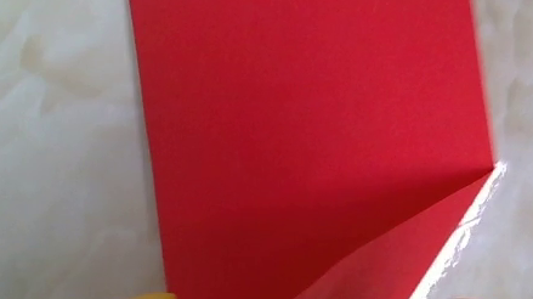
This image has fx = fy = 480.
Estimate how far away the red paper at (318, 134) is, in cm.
14.9
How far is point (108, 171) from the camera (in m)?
0.127
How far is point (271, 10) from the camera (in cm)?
14.0
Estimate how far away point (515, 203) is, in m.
0.158
